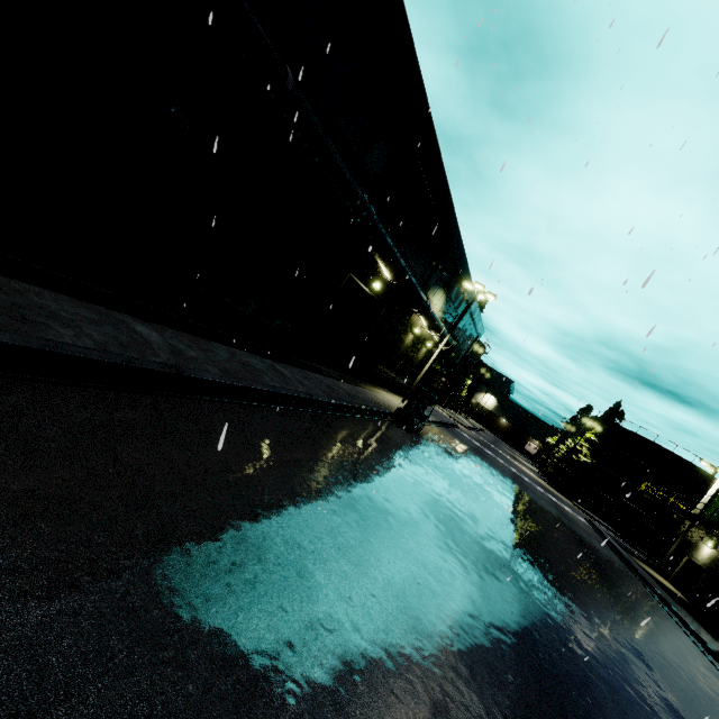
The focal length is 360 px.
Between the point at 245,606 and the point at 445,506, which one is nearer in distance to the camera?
the point at 245,606

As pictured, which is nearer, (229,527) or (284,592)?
(284,592)

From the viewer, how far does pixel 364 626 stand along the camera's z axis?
164 inches

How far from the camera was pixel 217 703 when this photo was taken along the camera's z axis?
2584mm

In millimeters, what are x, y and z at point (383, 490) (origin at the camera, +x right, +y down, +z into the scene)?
(573, 3106, 8531)

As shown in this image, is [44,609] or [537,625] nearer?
[44,609]

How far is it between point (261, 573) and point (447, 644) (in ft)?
9.26

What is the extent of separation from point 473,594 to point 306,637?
4.25 metres

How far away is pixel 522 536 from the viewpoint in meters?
13.0

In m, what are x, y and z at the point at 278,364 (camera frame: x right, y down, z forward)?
(-2.82, 0.18, 12.45)

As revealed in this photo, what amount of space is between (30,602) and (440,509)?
9063 mm

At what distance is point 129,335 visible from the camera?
6.86 metres

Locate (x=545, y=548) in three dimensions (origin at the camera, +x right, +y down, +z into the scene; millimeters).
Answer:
(6934, 7059, 13406)

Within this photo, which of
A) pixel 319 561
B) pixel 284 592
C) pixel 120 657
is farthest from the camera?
pixel 319 561

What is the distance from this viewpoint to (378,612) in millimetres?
4516

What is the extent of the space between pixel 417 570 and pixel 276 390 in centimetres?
538

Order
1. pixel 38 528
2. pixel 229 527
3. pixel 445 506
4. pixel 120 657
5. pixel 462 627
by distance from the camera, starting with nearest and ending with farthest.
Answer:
1. pixel 120 657
2. pixel 38 528
3. pixel 229 527
4. pixel 462 627
5. pixel 445 506

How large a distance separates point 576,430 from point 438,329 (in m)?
61.7

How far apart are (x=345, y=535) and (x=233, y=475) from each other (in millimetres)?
1998

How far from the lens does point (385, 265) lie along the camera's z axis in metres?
15.4

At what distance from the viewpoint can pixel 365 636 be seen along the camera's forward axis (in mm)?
4031

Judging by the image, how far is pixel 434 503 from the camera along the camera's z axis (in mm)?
10000

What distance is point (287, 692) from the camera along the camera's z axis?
2953 millimetres
